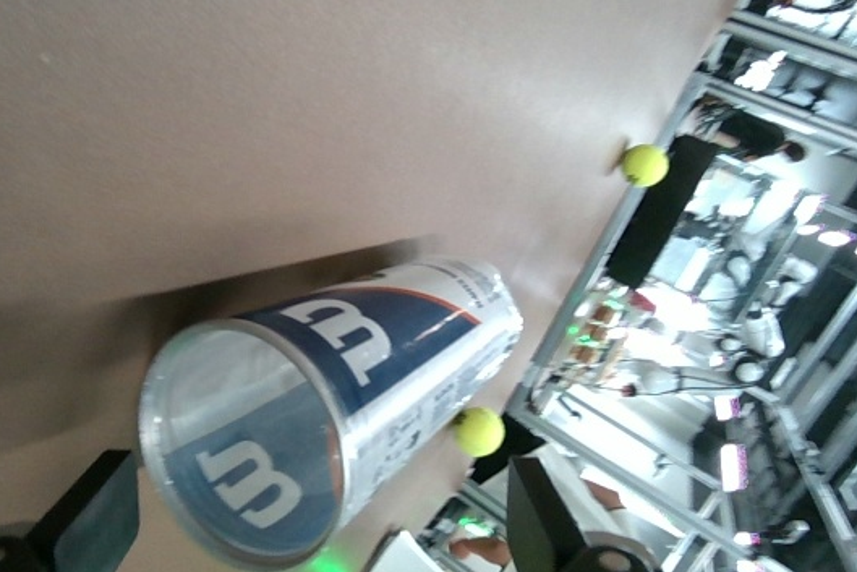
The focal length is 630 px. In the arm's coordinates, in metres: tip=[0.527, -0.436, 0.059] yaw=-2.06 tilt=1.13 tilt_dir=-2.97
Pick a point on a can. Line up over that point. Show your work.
Can: pixel (284, 409)
Spot straight below the gripper: (165, 369)
Offset right in the picture ≈ 0.016 m
Offset up in the picture ≈ -0.014 m
Picture right, in the arm's axes = (cos(yaw), sin(yaw)) = (cos(-2.06), sin(-2.06)) = (-0.470, -0.883)
Picture up, in the arm's axes = (-sin(yaw), cos(yaw)) = (0.883, -0.470)
Move = offset right * picture right + offset up * picture up = 0.016 * (-0.470, -0.883) + (-0.014) * (0.883, -0.470) = (-0.020, -0.008) m
Goal = tip + move = (0.527, -0.436) + (-0.020, -0.008) = (0.507, -0.444) m
Distance to move = sqrt((-0.020)^2 + (-0.008)^2) = 0.022 m
Lined up before the move (within 0.02 m)? 0.022 >= 0.02, so no
